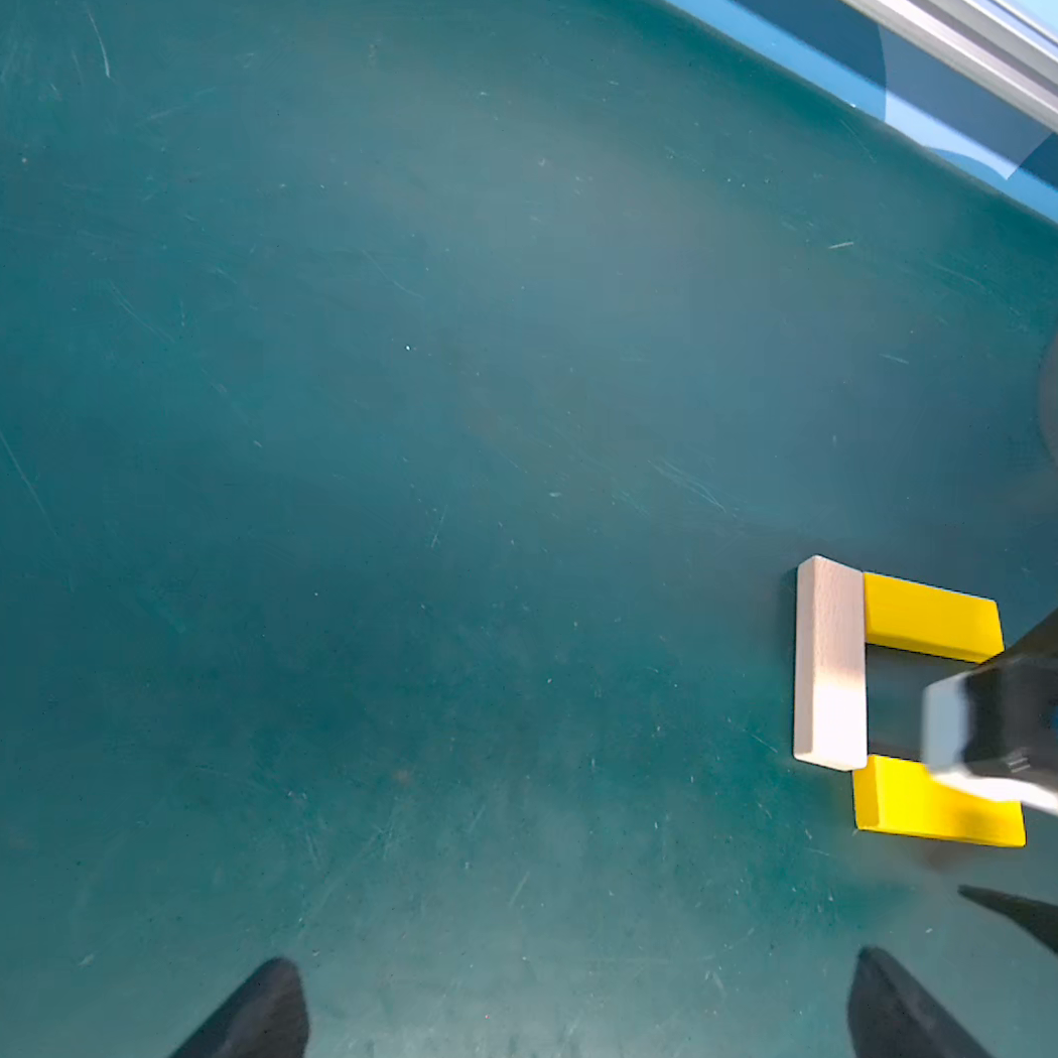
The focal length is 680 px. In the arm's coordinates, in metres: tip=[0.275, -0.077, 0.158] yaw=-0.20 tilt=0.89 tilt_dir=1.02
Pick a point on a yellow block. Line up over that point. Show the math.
Yellow block: at (925, 619)
Where the gripper would land: (408, 865)
Gap right in the picture ≈ 0.227 m
Gap up in the picture ≈ 0.093 m
Picture right, in the arm's axes = (cos(yaw), sin(yaw)) = (cos(-0.20), sin(-0.20)) = (0.980, -0.199)
Picture up, in the arm's axes = (-sin(yaw), cos(yaw)) = (0.199, 0.980)
Move = gap right × picture right + gap up × picture up = 0.227 × (0.980, -0.199) + 0.093 × (0.199, 0.980) = (0.241, 0.046) m
Goal = tip + move = (0.275, -0.077) + (0.241, 0.046) = (0.516, -0.031) m
Distance to move = √(0.241² + 0.046²) = 0.245 m
Already lined up (within 0.02 m)? 0.245 ≥ 0.02, so no
